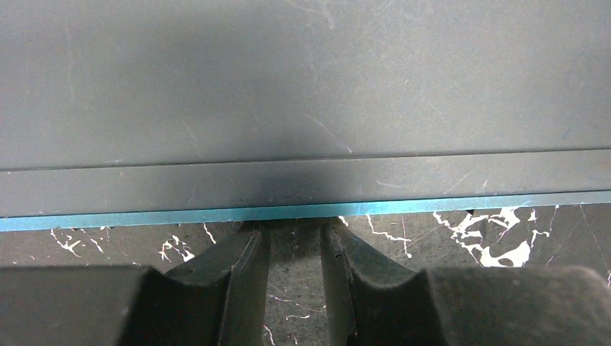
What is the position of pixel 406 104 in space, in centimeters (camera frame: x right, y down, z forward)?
(3.2, -2.2, 9.4)

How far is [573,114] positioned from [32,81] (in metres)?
0.163

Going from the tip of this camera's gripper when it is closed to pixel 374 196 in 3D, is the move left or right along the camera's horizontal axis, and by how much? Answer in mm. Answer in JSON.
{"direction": "right", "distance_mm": 27}

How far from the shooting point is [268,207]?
0.103m

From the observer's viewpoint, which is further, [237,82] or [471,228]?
[471,228]

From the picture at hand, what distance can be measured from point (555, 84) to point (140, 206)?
0.445 ft

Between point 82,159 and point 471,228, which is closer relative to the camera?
point 82,159

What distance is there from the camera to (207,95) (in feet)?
0.293

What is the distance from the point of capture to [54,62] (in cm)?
8.4

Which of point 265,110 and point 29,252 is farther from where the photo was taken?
point 29,252

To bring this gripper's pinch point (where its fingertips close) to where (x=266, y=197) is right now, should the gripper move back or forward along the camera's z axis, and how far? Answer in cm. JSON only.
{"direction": "back", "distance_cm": 4.8}

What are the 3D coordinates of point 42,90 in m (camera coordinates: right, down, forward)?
(-0.072, -0.024, 0.086)

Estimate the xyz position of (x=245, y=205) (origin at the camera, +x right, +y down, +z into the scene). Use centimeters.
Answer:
(-1.8, 1.0, 10.2)

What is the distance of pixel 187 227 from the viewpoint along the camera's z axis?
15.0 centimetres

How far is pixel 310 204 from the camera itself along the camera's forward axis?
10.3cm

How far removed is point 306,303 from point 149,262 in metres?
0.085

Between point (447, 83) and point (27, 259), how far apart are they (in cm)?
19.9

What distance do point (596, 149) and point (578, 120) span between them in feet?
0.045

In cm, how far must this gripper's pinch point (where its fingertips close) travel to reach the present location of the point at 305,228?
1.1

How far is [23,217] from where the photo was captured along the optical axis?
3.86 inches

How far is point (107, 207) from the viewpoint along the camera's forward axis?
3.88 inches

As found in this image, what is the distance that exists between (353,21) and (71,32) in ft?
0.250

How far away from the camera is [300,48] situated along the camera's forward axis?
3.43 inches

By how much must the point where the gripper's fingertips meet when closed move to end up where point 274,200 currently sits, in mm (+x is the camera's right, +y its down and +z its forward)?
(-6, -10, -48)

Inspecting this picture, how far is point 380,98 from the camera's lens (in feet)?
0.304
